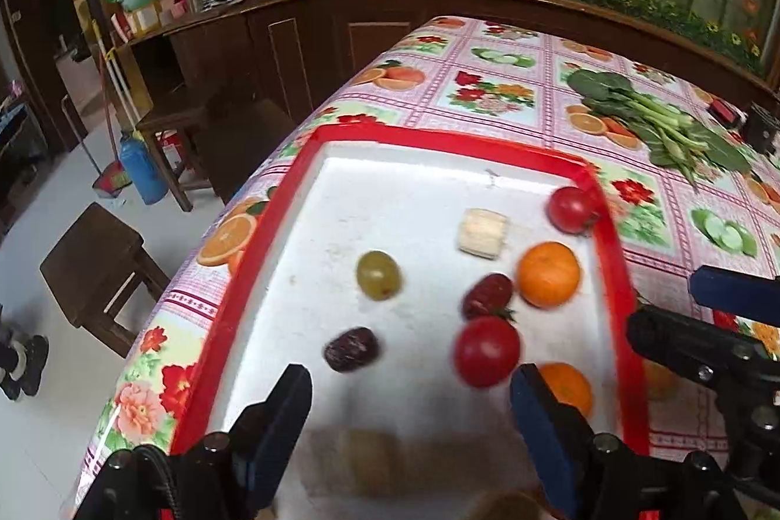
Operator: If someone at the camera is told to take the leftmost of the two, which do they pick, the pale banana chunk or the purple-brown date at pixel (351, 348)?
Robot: the purple-brown date
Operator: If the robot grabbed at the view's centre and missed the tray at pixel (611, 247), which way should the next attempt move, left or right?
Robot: right
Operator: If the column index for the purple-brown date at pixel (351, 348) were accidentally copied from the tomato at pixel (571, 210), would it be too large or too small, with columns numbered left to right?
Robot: too large
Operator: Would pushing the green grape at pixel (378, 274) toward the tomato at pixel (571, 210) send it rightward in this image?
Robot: yes
